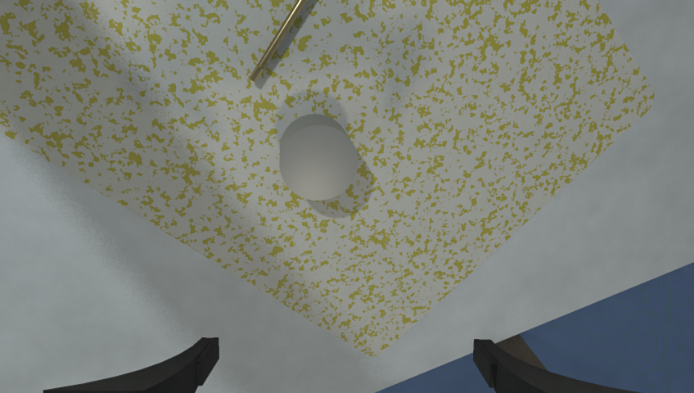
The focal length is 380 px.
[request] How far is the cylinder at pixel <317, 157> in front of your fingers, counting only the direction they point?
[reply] Around 9.3 centimeters to go.
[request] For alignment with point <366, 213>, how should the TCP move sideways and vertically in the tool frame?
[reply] I'd say 1.6 centimeters right and 3.4 centimeters up.
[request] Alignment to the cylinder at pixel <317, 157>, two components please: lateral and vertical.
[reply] 1.9 centimeters left and 8.0 centimeters up.
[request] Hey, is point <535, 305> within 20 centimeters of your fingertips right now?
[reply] No.
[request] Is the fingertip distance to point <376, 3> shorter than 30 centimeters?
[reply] Yes.
